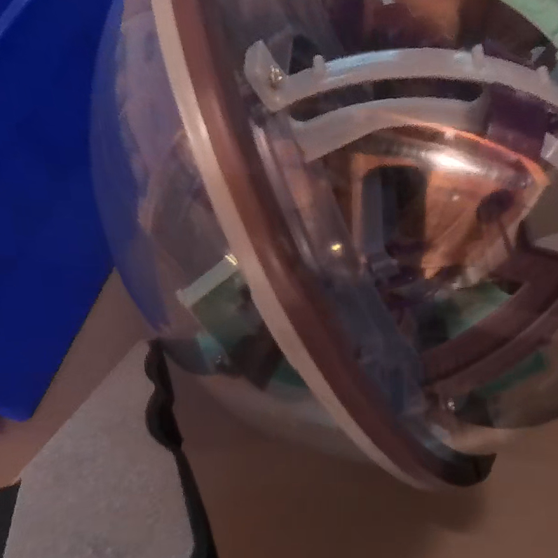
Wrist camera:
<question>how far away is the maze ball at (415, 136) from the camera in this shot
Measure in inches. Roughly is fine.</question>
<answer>3 in</answer>
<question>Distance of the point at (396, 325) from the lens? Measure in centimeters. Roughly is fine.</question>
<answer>9 cm</answer>
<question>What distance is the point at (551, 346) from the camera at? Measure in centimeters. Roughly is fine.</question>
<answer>9 cm</answer>
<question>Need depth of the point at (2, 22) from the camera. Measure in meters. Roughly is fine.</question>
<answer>0.19 m</answer>
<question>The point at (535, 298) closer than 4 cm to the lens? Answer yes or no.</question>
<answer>no</answer>
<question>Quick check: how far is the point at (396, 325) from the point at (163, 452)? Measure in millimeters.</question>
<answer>46 mm</answer>
